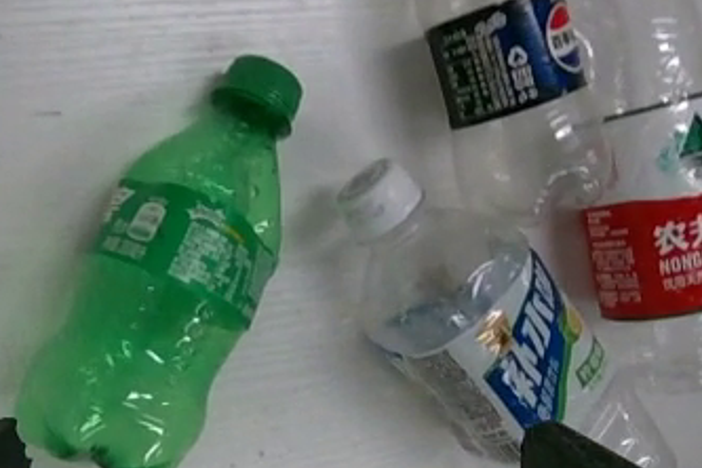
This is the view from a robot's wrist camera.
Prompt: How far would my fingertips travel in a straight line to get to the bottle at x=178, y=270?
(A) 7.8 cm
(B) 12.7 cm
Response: (B)

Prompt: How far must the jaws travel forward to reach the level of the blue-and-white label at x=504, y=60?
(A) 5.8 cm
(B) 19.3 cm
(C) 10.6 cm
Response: (B)

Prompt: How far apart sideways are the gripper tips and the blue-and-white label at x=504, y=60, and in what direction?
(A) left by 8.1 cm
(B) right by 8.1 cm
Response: (B)

